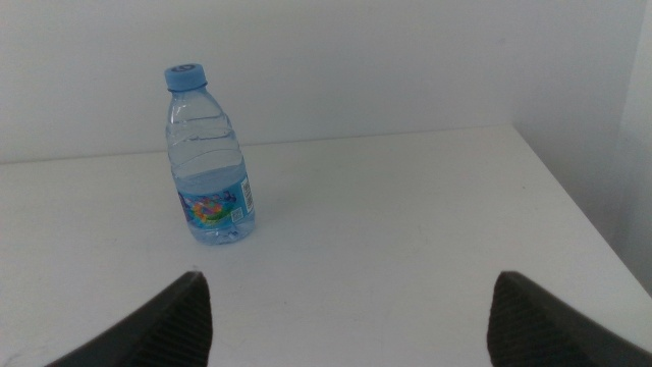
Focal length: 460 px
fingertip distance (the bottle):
31.7 centimeters
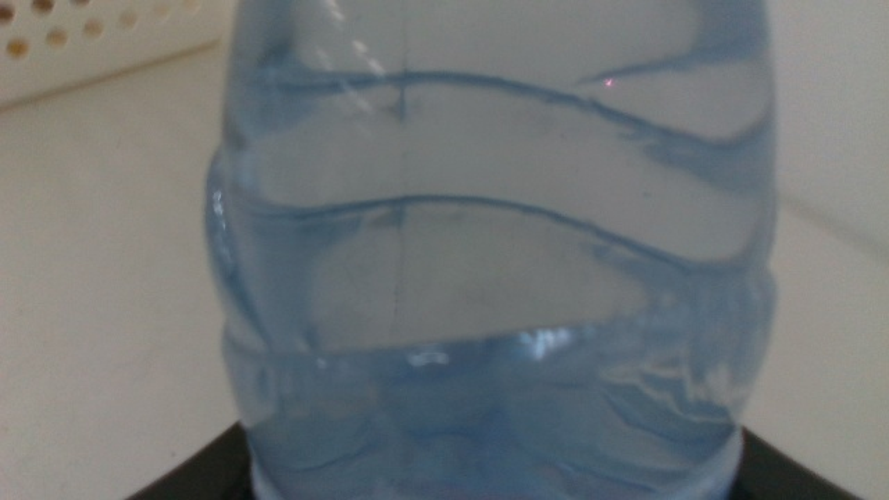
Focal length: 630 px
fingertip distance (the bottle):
8.3 centimeters
